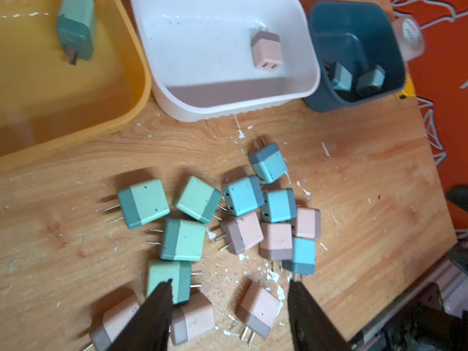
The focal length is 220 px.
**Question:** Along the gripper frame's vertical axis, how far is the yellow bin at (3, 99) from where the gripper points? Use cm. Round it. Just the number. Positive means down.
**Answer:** -5

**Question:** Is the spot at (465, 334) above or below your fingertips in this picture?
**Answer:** below

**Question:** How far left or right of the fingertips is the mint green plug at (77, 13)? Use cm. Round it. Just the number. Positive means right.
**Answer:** -15

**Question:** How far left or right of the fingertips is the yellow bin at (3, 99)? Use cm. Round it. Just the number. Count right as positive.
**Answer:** -22

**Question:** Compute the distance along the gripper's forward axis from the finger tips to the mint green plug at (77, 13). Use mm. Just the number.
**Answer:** 194

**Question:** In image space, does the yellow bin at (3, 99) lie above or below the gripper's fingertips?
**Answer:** above

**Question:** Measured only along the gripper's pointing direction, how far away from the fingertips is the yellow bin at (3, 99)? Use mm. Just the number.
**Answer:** 157

